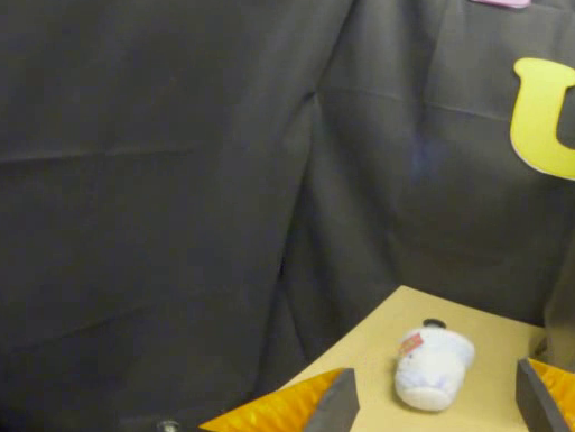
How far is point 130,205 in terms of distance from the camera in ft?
2.383

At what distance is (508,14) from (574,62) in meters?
0.239

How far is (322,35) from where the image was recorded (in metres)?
0.873

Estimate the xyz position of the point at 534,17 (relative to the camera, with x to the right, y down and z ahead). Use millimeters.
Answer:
(579, -600, 625)

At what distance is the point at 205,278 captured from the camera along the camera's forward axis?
0.882 meters

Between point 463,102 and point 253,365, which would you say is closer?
point 463,102

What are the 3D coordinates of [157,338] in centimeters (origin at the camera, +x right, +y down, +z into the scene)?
(-36.1, 33.8, 82.8)

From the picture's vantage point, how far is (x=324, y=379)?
0.474ft

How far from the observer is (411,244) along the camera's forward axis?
931 millimetres

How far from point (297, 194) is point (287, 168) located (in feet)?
0.302

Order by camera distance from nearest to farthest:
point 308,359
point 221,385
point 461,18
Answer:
point 461,18 → point 221,385 → point 308,359

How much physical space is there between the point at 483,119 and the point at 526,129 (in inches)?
4.47

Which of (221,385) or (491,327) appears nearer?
(491,327)

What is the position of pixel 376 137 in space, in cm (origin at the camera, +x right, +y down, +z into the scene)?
(22.5, -23.3, 89.4)

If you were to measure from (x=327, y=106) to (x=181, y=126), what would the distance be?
424mm

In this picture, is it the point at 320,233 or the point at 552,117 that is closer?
the point at 552,117

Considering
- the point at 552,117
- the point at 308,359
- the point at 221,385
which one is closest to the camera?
the point at 552,117

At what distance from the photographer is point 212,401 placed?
0.956m

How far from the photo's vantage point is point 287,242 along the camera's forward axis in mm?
1070

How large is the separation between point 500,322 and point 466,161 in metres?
0.500

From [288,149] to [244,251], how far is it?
319 mm

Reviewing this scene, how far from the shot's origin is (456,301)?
890 millimetres

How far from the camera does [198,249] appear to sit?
85.3 cm
